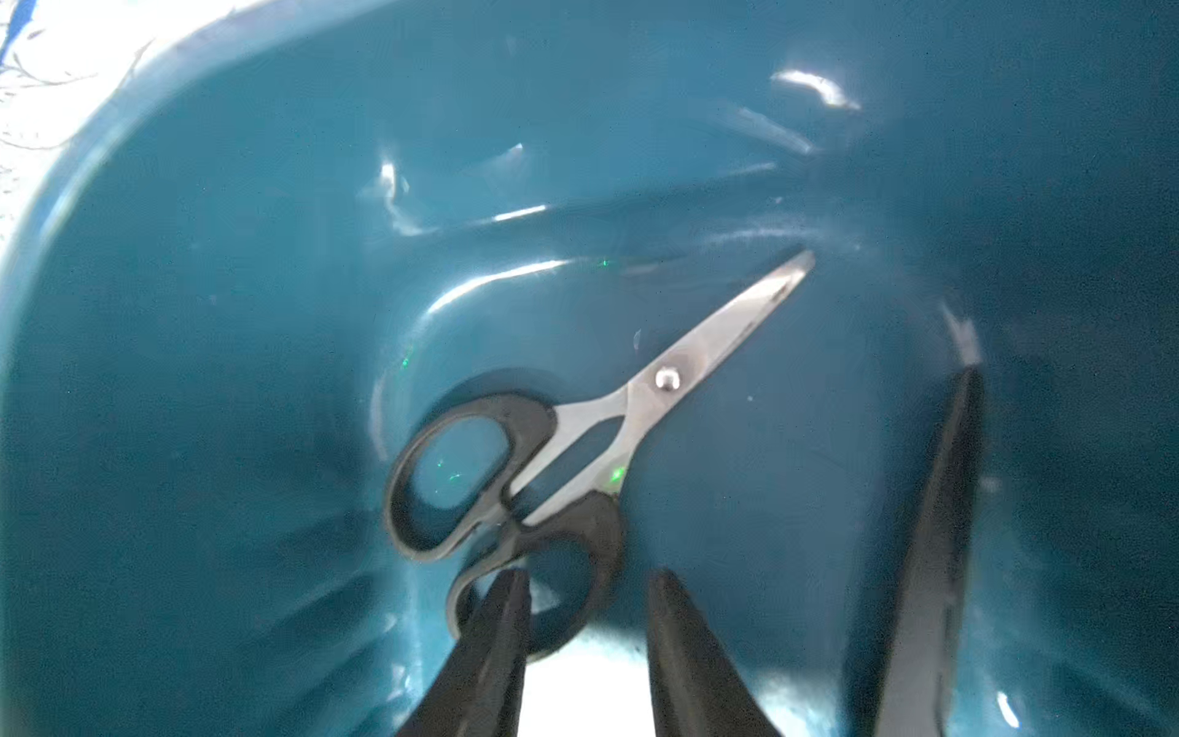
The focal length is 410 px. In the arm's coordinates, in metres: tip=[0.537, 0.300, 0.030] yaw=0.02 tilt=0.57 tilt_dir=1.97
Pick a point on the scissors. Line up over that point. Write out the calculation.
Scissors: pixel (579, 515)
Spot straight below the gripper: (595, 578)
Gap right in the picture ≈ -0.005 m
Gap up in the picture ≈ 0.014 m
Picture right, in the arm's axes = (cos(yaw), sin(yaw)) = (cos(0.02), sin(0.02)) = (1.000, 0.020)
Picture up, in the arm's axes = (-sin(yaw), cos(yaw)) = (-0.020, 1.000)
Move = gap right × picture right + gap up × picture up = -0.005 × (1.000, 0.020) + 0.014 × (-0.020, 1.000) = (-0.005, 0.014) m
New position = tip + move = (0.537, 0.300) + (-0.005, 0.014) = (0.532, 0.314) m
Distance to move = √((-0.005)² + 0.014²) = 0.015 m
Lined up already (within 0.02 m)? 0.015 < 0.02, so yes
